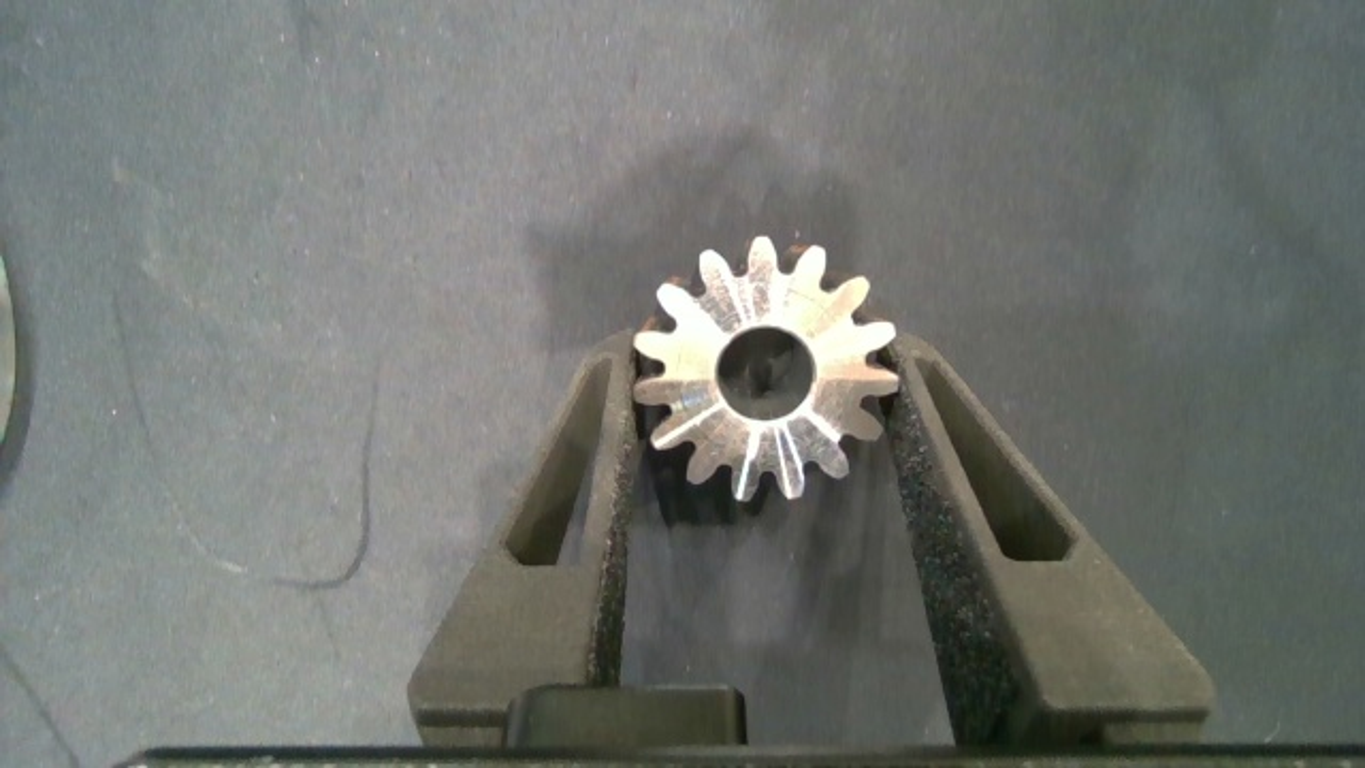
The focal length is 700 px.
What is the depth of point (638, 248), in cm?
13.0
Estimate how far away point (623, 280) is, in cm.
13.1
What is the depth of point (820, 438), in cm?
11.3
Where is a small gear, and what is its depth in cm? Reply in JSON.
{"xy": [764, 382], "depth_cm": 12.0}
